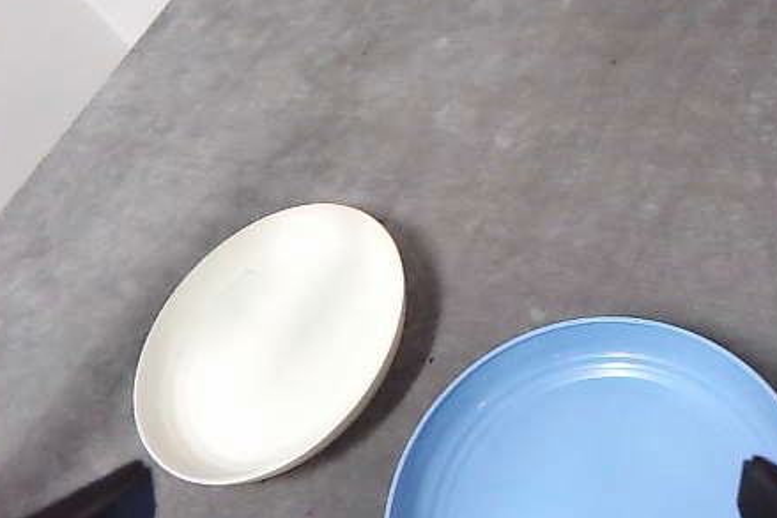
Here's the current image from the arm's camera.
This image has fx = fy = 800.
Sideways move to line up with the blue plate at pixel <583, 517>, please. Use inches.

right 2.5in

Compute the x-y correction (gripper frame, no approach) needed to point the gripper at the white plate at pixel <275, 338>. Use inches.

left 4.4in, down 5.8in

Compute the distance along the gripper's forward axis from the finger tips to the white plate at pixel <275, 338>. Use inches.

about 14.8in

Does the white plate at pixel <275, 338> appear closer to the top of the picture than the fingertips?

yes

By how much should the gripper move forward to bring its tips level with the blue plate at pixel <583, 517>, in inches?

about 8.1in

